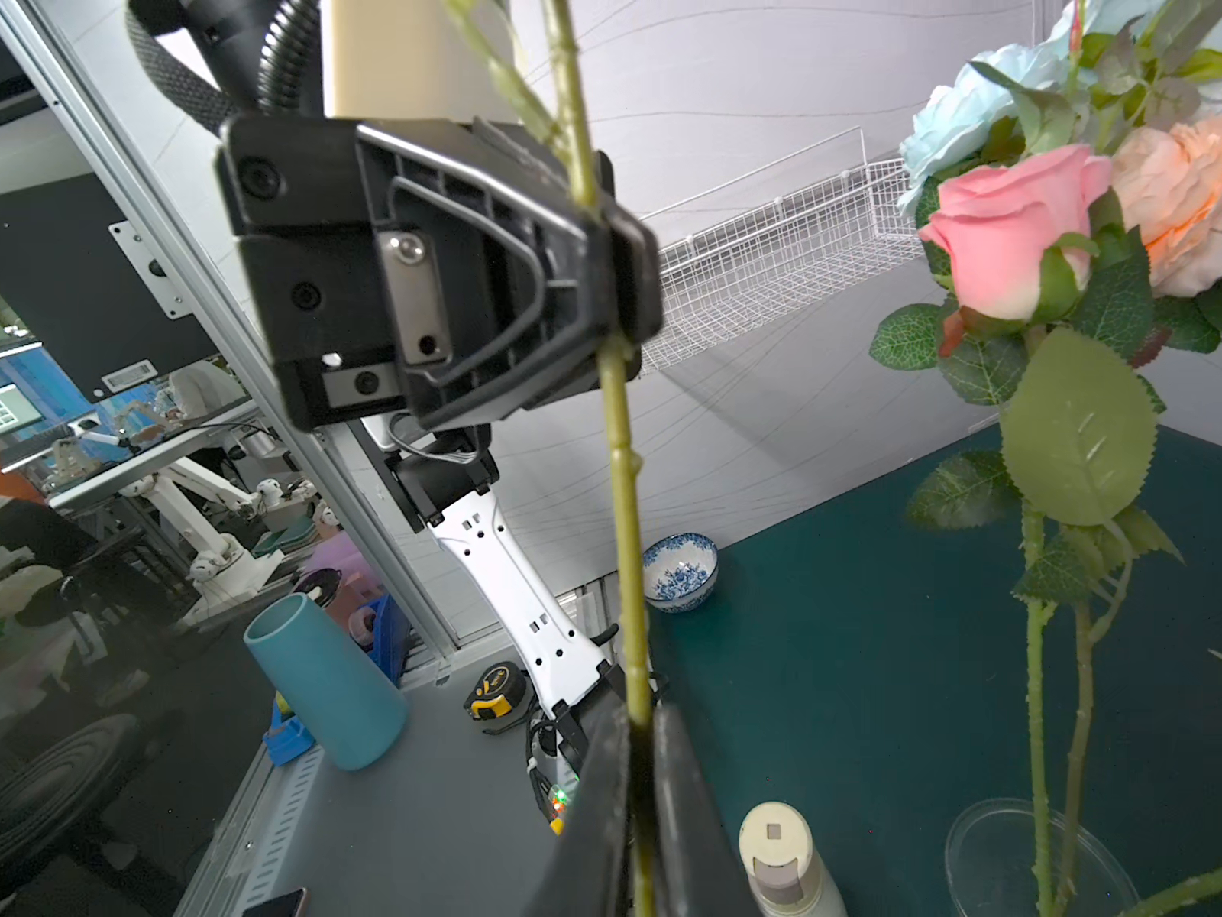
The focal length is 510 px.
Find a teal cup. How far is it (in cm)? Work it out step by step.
Pixel: (349, 704)
Opposite edges: (268, 607), (386, 751)
Span in the image = sqrt((386 - 268)^2 + (751 - 607)^2) = 186 px
True span: about 22.1 cm
Depth = focal length * true span / span in the image = 510 * 22.1 / 186 = 60.6 cm
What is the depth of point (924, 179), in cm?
24.1
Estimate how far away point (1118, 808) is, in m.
0.378
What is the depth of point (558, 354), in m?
0.086
